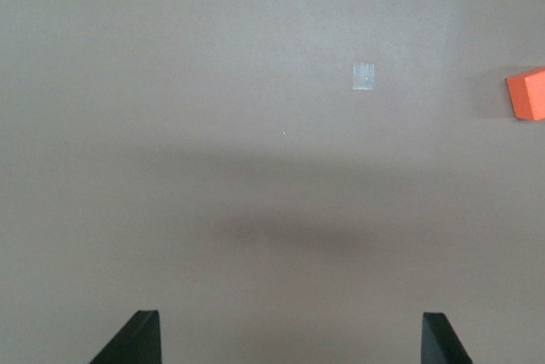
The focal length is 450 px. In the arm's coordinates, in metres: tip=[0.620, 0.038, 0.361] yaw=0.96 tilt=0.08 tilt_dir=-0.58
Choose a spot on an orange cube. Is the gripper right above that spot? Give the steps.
Orange cube: pixel (542, 92)
Where the gripper would land: (310, 155)
Error right in the picture ≈ 0.250 m
Error up in the picture ≈ 0.070 m
Picture right, in the arm's axes = (cos(yaw), sin(yaw)) = (cos(0.96), sin(0.96)) = (0.574, 0.819)
Picture up, in the arm's axes = (-sin(yaw), cos(yaw)) = (-0.819, 0.574)
Move = error right · picture right + error up · picture up = 0.250 · (0.574, 0.819) + 0.070 · (-0.819, 0.574) = (0.086, 0.245) m
New position = tip + move = (0.620, 0.038) + (0.086, 0.245) = (0.706, 0.283) m
Distance to move = √(0.086² + 0.245²) = 0.260 m
Lined up (within 0.02 m)? 0.260 ≥ 0.02, so no
